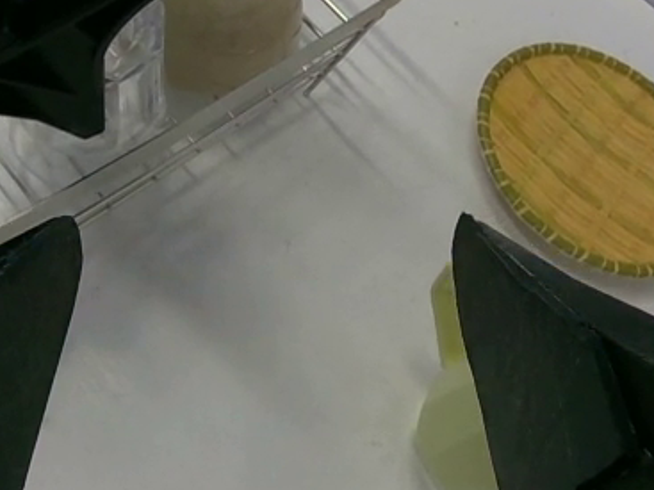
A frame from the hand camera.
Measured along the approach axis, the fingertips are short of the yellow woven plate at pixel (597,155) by 0.23 m.
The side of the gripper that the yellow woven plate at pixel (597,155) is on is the right.
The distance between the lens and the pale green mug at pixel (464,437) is 0.30 m.
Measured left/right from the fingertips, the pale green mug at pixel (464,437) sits 0.08 m to the right.
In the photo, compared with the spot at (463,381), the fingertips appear higher.
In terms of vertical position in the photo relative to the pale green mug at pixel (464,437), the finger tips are further up.
